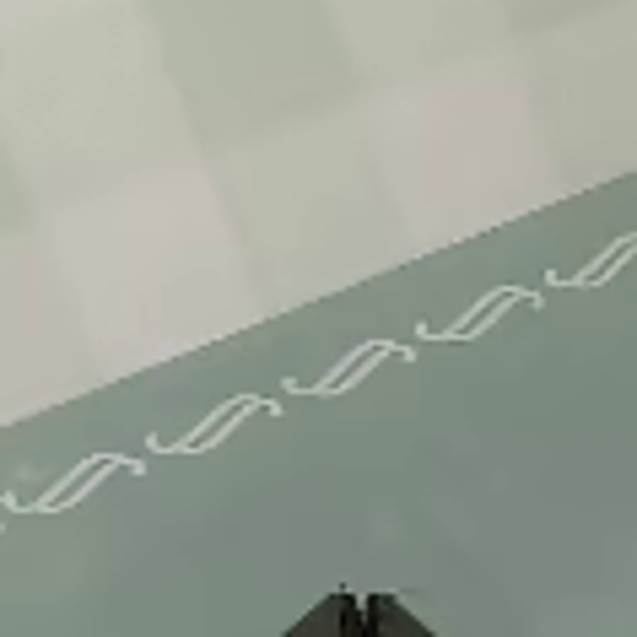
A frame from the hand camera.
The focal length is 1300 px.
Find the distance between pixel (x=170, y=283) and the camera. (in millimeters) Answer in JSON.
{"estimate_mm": 300}
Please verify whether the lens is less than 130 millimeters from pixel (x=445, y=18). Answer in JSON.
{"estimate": false}
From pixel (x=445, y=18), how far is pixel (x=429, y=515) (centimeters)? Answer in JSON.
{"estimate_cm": 11.9}
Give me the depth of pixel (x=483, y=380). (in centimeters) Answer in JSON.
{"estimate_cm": 31.9}
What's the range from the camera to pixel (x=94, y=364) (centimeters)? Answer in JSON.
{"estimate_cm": 29.9}
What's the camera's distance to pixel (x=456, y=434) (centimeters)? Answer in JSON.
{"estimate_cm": 31.9}
